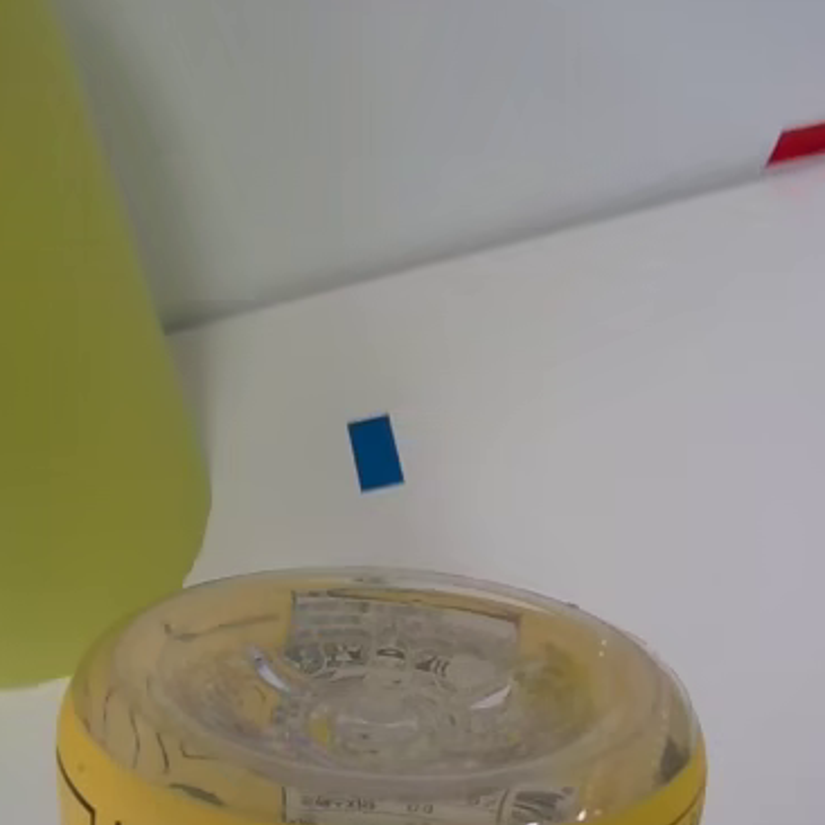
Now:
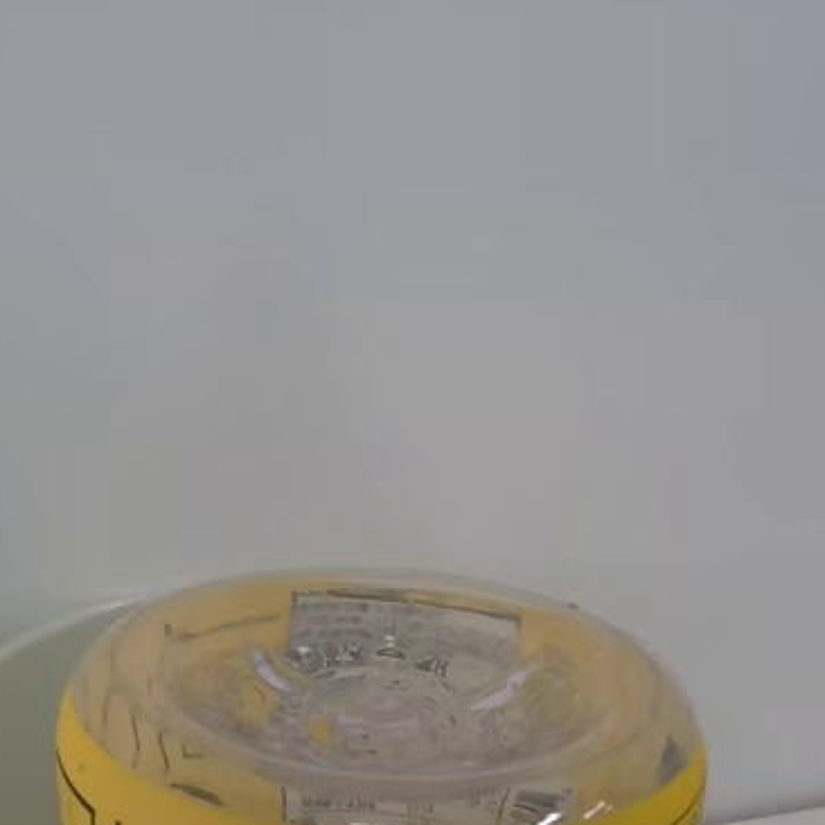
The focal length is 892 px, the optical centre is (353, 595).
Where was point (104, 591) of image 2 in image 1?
out of view
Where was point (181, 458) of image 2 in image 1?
out of view
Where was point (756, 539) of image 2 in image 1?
out of view
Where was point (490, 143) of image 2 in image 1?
out of view
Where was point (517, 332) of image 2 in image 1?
out of view
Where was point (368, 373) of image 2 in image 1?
out of view
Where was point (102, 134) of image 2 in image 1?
out of view
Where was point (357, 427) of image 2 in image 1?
out of view
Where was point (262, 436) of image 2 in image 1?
out of view
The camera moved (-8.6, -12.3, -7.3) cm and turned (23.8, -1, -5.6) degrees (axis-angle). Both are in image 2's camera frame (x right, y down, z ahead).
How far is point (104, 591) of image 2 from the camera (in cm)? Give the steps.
Match in image 1: out of view, so can't triangulate
Estimated depth ≈ 37.7 cm
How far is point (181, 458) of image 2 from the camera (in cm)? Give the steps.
Match in image 1: out of view, so can't triangulate
Estimated depth ≈ 34.3 cm
